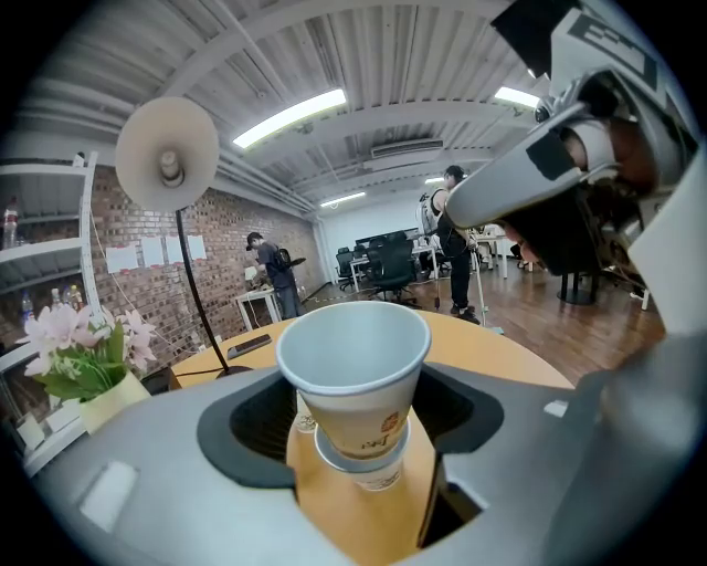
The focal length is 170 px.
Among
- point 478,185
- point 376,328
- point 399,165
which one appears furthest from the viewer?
point 399,165

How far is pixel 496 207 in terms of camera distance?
67mm

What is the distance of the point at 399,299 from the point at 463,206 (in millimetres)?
2378

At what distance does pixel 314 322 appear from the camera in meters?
0.11

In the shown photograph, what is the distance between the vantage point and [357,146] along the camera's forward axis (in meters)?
2.54

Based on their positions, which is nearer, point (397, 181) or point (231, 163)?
point (231, 163)

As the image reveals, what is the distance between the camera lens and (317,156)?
259.5 cm

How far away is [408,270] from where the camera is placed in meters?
2.22

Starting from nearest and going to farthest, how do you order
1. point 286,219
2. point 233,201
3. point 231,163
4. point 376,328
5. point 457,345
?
point 376,328 < point 457,345 < point 231,163 < point 233,201 < point 286,219

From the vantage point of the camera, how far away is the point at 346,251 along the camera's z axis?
15.012 feet

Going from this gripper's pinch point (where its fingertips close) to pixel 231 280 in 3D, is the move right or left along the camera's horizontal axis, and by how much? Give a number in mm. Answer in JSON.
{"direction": "left", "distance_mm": 1604}

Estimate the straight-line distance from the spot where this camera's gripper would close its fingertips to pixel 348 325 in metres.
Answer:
0.03

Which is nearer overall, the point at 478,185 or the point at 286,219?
the point at 478,185

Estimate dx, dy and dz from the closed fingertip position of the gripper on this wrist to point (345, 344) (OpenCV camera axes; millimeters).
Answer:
(-13, -8, 9)

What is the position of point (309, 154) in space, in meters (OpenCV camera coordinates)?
(-0.742, -2.289, 2.474)

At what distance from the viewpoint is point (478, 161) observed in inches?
120.66

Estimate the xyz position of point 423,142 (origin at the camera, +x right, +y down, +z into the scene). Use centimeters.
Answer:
(126.2, -247.6, 226.4)

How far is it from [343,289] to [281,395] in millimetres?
4452

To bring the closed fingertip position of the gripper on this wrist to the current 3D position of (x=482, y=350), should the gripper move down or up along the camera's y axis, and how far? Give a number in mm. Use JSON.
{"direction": "down", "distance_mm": 70}

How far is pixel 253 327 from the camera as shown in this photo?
2124mm

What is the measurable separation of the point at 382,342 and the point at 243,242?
110.28 inches

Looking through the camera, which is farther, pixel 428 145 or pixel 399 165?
pixel 399 165

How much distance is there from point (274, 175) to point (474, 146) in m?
4.40

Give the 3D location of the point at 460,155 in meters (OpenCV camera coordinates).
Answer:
(2.428, -2.865, 2.785)

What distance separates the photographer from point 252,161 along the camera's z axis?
196.4 cm

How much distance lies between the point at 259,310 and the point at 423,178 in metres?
5.24

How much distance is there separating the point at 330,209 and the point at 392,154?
8.842 ft
